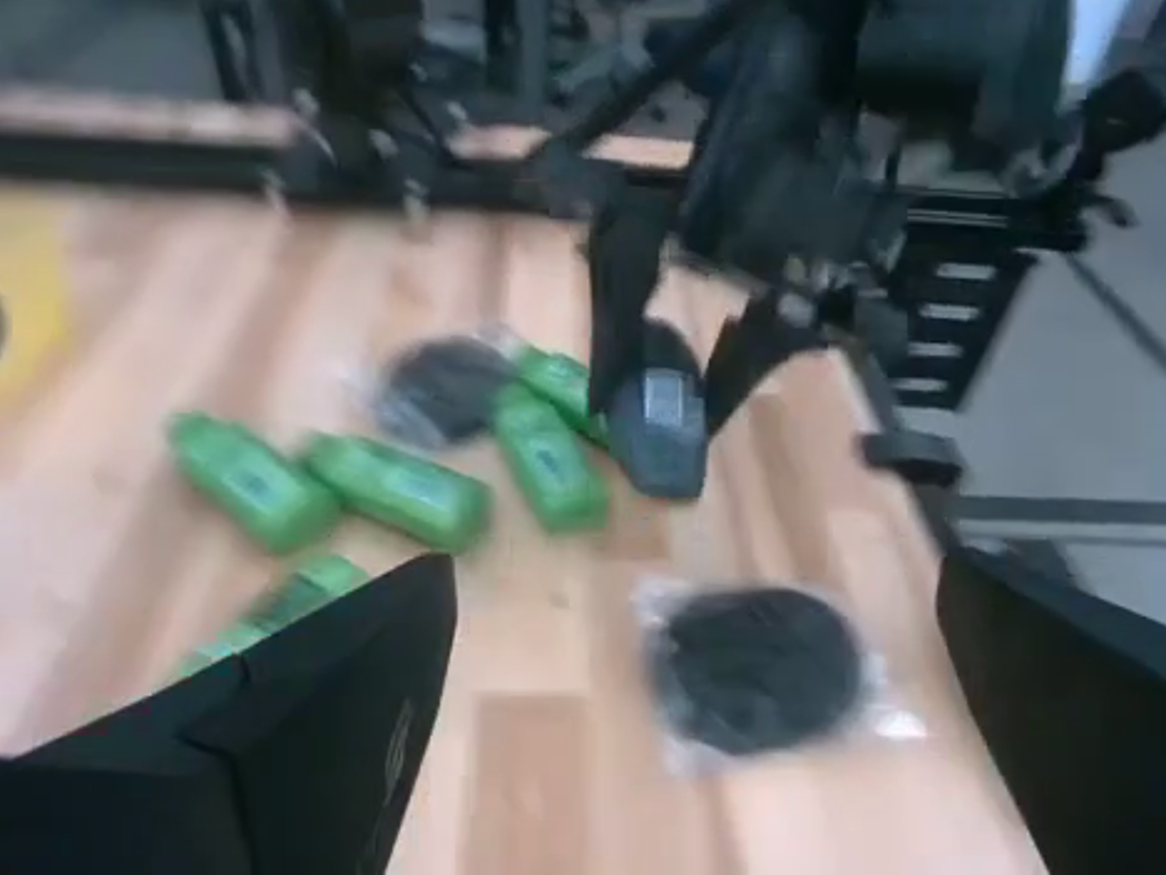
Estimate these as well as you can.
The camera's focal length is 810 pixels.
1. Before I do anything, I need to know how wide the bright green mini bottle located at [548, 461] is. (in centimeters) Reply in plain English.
The span of the bright green mini bottle located at [548, 461] from edge to edge is 3.6 centimeters.
